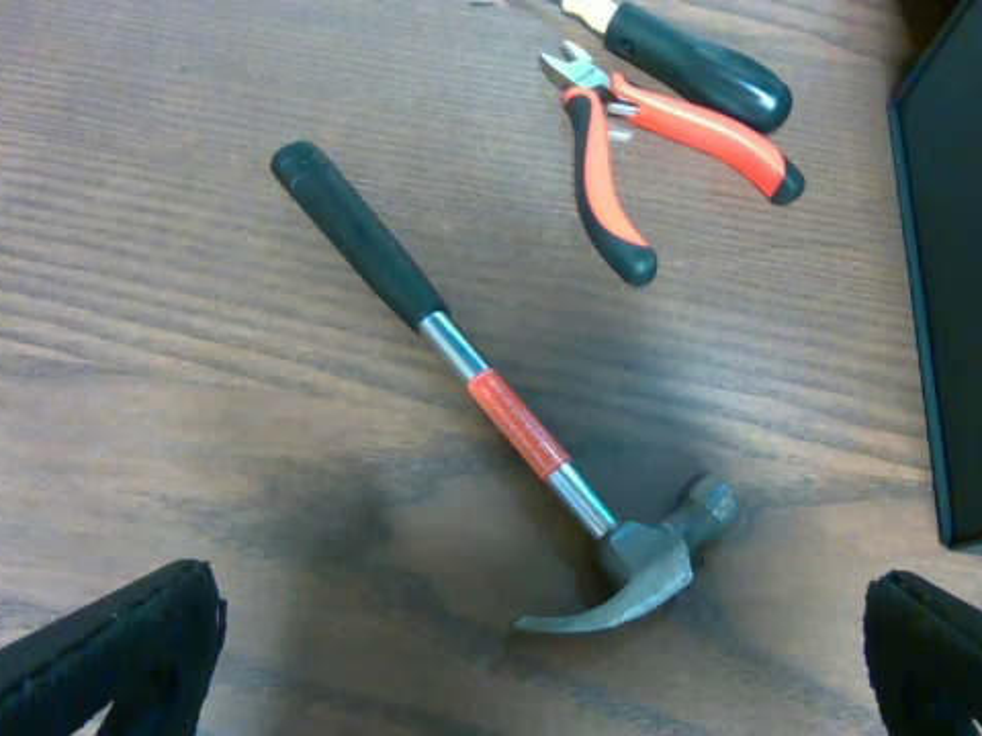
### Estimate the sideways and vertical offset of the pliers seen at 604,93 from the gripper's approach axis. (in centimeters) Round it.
Right: 2 centimeters / up: 6 centimeters.

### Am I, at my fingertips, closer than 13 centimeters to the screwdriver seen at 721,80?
Nope.

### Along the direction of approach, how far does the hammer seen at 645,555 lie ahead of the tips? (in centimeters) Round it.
About 6 centimeters.

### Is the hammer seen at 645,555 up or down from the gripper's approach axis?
Down.

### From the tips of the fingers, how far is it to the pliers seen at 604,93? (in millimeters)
About 201 millimeters.

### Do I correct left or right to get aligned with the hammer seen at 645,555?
Right.

